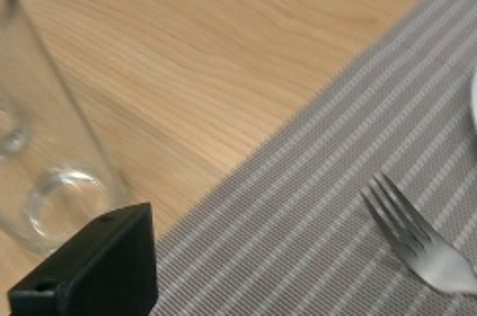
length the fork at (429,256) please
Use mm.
Somewhere around 66 mm.
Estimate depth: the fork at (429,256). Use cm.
Approximately 19.3 cm.
